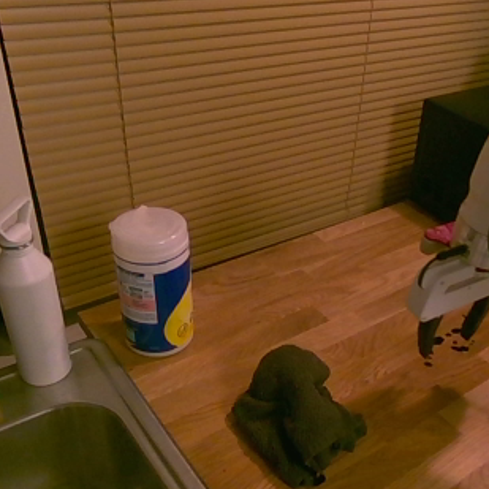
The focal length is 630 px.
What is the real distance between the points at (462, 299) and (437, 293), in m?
0.064
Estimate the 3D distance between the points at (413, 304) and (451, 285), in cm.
5.3
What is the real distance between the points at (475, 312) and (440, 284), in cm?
16.5
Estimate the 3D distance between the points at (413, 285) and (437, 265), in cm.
4.2
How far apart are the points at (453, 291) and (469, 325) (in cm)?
14.6
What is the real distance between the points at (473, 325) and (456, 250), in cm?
18.5
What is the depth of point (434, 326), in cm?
83.3
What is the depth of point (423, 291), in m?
0.769
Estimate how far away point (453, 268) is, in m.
0.767
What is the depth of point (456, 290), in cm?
79.4
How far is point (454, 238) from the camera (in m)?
0.782
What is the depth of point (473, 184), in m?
0.734
